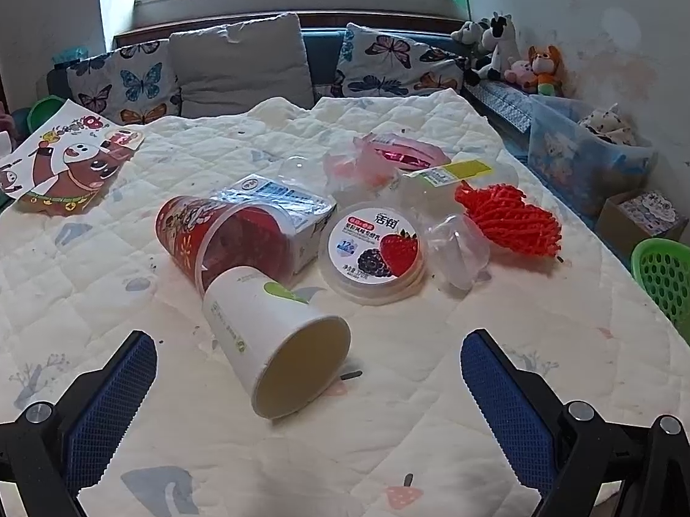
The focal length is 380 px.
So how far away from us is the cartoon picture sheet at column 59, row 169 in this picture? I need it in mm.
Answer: about 475 mm
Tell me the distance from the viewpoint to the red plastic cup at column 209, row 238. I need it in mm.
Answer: about 244 mm
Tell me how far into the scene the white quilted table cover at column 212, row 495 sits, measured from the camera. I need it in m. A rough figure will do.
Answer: about 0.17 m
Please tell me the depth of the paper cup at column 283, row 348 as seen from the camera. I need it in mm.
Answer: about 188 mm
